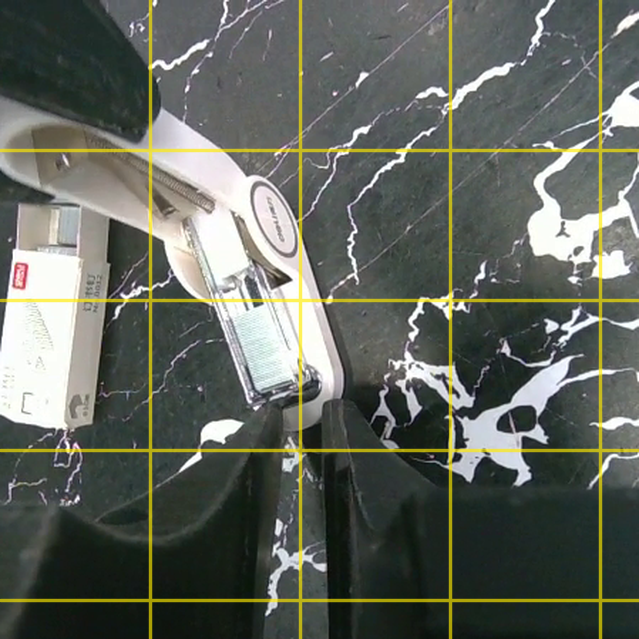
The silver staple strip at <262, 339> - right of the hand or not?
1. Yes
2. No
2
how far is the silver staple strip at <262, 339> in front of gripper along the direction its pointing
1.1 centimetres
